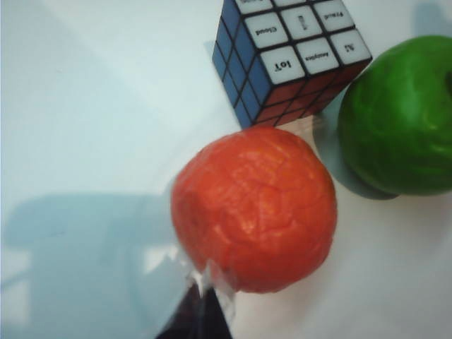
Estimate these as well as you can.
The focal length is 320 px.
[request] need width of the orange fruit at (254,207)
[reply] About 0.067 m.
[request] farther from camera: the cube at (289,54) or the orange fruit at (254,207)?
[reply] The cube is further away.
